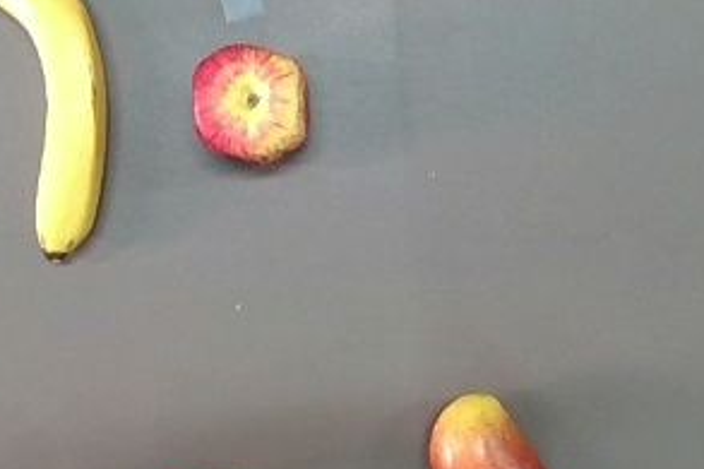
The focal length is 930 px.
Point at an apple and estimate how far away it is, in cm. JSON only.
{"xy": [251, 90], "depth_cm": 51.0}
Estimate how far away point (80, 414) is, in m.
0.609
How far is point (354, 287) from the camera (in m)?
0.588
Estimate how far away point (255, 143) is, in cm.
51.5
